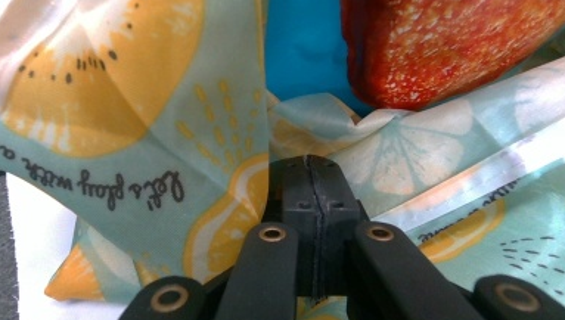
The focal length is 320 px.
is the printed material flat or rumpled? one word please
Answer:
rumpled
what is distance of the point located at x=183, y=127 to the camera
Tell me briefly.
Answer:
The depth is 2.7 inches.
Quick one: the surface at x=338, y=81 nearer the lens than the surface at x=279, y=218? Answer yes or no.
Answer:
no
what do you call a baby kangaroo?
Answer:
a baby kangaroo is called a joey.
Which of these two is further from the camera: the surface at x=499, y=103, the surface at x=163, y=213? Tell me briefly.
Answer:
The surface at x=499, y=103 is deeper.
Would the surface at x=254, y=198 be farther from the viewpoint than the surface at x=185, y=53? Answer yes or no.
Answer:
yes
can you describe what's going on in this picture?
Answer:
a black gripper is reaching down onto a pale green cloth or wrap printed with citrus slices and handwriting-style words. a shiny reddish-brown item sits at the top next to something bright blue. there's a bit of white and dark grey surface showing at the lower left.
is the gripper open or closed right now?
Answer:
closed, or very nearly
